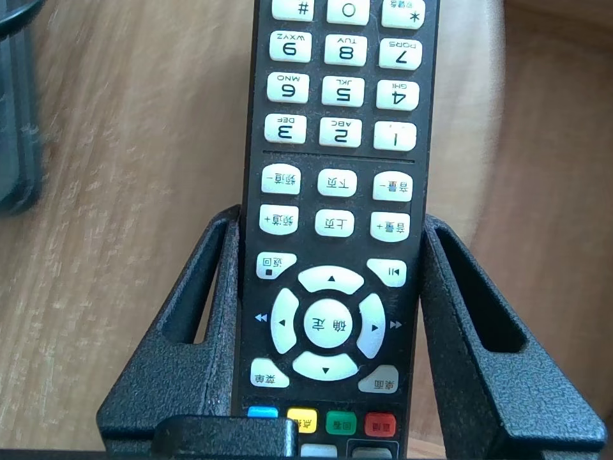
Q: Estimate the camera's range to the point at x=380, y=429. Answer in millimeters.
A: 95
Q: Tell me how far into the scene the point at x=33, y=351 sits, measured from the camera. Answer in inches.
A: 5.2
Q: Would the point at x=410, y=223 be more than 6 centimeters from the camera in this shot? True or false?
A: True.
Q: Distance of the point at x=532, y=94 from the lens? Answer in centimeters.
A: 24.5
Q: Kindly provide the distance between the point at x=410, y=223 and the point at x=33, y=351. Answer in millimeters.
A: 127
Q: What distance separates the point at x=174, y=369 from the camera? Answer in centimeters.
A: 6.5
